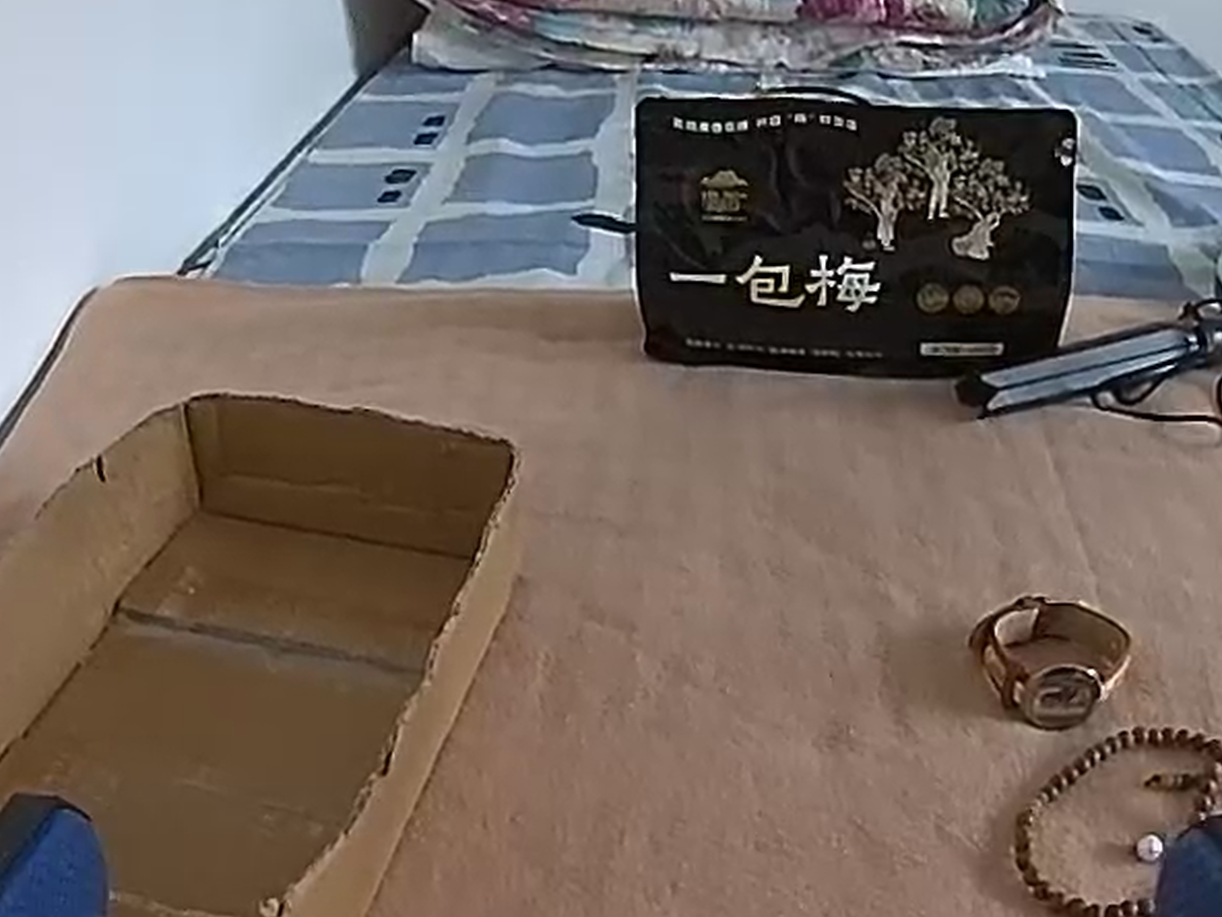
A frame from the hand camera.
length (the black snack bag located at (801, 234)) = 9.2 inches
